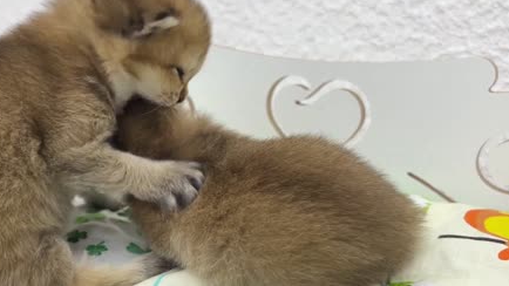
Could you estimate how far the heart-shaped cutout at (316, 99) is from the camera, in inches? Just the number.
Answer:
25
